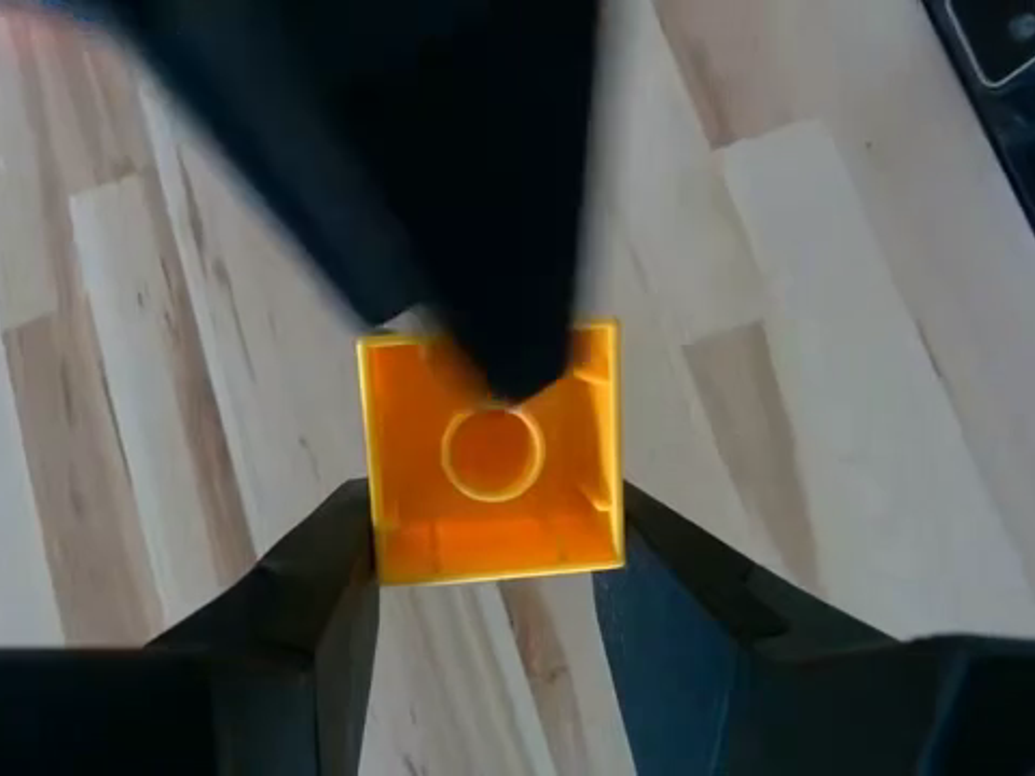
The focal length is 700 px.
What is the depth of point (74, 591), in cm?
28.7
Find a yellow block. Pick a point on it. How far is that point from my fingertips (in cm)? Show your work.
Where the fingertips would meet: pixel (488, 516), depth ~ 11.0 cm
Yellow block: pixel (490, 458), depth ~ 8.8 cm
Ahead = object depth - fingertip depth = 8.8 - 11.0 = -2.2 cm
Right of the fingertips ~ -0.2 cm
Down from the fingertips ~ -1.1 cm
Straight-line distance = sqrt(ahead**2 + right**2 + down**2) = sqrt((-2.2)**2 + (-0.2)**2 + (-1.1)**2) = 2.5 cm
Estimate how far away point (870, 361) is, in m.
0.258
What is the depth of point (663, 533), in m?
0.086
